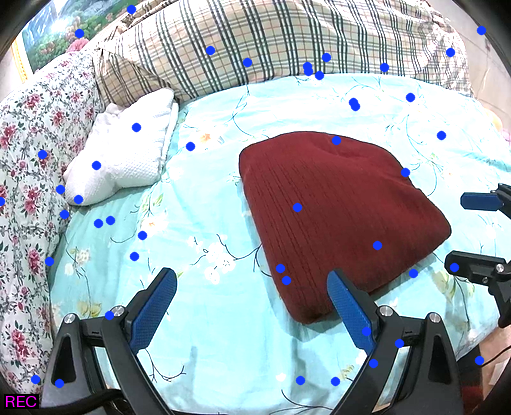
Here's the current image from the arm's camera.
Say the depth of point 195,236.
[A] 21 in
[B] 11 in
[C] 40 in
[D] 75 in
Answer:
B
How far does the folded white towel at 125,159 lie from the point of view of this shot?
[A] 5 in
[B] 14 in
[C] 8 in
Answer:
B
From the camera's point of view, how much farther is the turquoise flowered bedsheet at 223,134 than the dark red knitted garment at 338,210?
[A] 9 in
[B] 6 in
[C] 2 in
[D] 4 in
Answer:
A
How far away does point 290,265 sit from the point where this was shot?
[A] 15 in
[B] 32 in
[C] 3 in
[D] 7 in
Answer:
D
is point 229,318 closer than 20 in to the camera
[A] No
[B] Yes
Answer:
B
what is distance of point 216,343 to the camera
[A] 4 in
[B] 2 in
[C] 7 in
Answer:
C
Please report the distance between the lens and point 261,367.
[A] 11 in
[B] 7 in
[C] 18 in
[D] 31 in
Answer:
B
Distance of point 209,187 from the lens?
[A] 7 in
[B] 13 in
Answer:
B
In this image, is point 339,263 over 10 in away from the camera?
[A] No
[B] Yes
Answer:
A
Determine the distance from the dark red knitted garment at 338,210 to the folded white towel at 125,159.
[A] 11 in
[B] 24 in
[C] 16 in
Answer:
C
